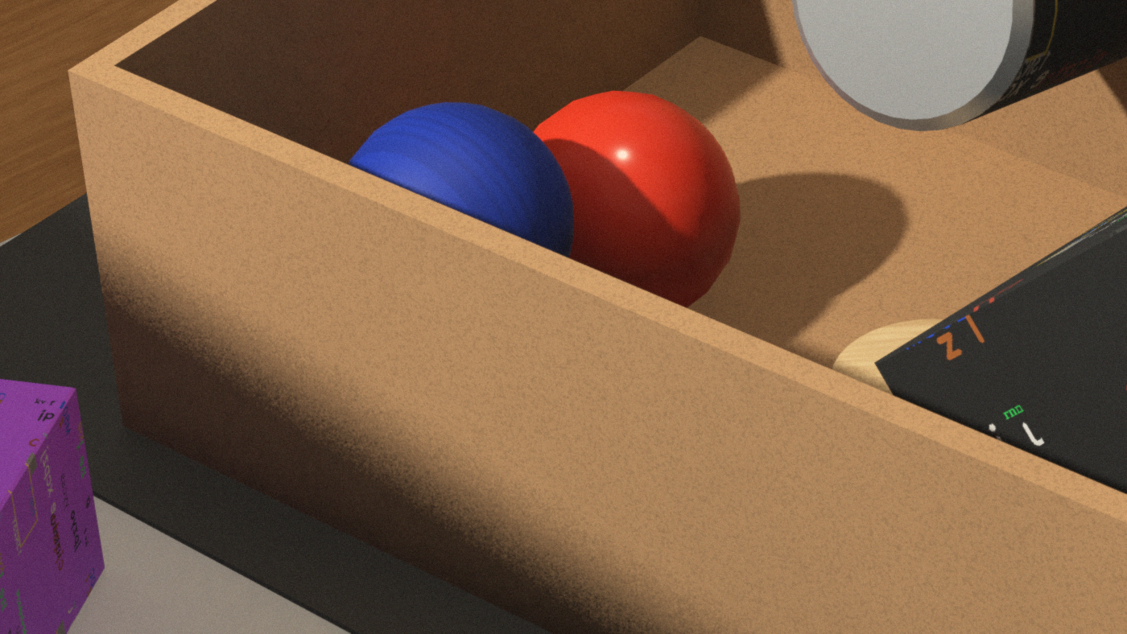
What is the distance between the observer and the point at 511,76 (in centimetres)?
141.9

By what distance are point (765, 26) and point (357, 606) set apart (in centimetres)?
28.3

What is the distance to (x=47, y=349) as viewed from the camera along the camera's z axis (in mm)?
1380

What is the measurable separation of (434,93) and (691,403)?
0.820 ft

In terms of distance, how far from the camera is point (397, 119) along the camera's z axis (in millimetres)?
1297

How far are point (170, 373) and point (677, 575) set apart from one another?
7.23 inches

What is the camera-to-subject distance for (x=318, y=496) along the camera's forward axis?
129.8 centimetres

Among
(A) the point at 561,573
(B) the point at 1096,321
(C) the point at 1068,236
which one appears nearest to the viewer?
(B) the point at 1096,321

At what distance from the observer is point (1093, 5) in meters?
1.266

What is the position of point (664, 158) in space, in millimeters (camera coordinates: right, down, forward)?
(28, -44, 1324)

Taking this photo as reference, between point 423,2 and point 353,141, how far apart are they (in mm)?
45

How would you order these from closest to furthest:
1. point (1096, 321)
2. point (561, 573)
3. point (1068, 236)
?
1. point (1096, 321)
2. point (561, 573)
3. point (1068, 236)

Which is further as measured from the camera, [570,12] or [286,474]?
[570,12]

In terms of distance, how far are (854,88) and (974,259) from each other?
0.415 feet

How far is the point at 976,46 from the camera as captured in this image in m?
1.244

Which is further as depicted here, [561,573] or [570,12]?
[570,12]

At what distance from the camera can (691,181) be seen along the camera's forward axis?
4.351ft

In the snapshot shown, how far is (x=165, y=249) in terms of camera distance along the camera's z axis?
4.227ft

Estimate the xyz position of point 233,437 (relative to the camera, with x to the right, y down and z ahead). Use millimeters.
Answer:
(-92, 33, 1312)

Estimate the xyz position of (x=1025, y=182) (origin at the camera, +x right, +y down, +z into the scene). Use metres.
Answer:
(0.138, -0.040, 1.410)

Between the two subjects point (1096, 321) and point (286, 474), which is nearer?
point (1096, 321)

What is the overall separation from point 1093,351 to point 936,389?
5.3 cm

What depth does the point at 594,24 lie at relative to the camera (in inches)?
56.82
